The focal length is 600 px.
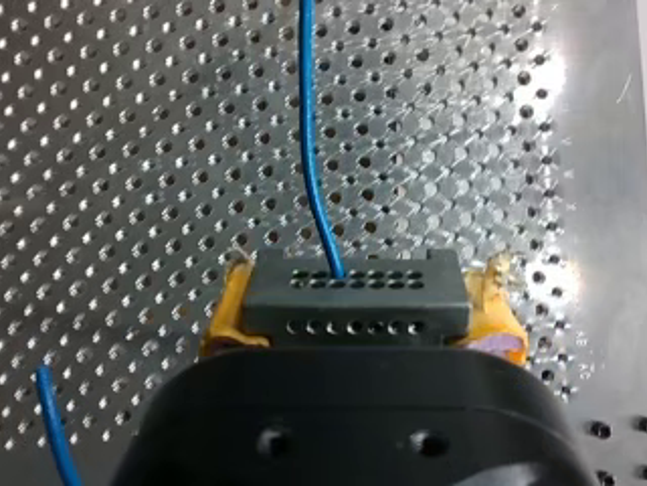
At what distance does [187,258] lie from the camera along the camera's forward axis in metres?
0.375

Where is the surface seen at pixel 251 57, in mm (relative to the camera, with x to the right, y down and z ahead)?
(-43, -112, 372)

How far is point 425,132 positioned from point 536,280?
0.374ft

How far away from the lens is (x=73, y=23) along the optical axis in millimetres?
377

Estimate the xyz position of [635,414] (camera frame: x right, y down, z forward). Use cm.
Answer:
(19.1, 10.5, 36.2)

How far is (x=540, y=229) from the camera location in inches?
14.37

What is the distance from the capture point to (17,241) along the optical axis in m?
0.379

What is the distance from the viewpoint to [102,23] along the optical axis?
377 mm

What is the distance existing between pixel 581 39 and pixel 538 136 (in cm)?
6.4

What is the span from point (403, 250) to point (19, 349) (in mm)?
242

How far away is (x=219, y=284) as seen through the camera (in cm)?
37.4

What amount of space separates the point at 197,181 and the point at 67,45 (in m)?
0.112

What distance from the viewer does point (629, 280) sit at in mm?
362

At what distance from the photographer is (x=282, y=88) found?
1.219 ft

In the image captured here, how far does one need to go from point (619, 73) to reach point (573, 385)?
0.630 feet

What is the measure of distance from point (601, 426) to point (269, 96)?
0.934 feet

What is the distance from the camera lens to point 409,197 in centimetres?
36.9

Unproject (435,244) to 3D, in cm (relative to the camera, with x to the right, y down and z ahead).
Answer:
(6.9, 0.1, 36.9)
